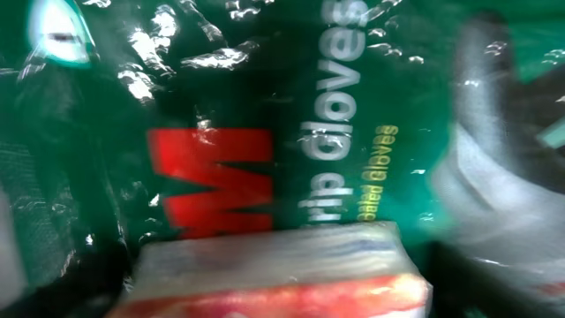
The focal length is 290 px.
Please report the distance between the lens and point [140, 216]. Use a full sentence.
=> The distance between the lens and point [140, 216] is 8.1 centimetres.
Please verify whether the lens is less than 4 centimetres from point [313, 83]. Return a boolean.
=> false
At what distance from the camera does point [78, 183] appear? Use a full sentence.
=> Point [78, 183] has a depth from the camera of 7.9 centimetres.
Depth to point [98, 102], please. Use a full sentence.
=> The depth at point [98, 102] is 7.0 centimetres.
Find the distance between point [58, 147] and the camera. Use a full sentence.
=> Relative to the camera, point [58, 147] sits at a depth of 7.5 centimetres.
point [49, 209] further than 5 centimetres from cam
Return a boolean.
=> true
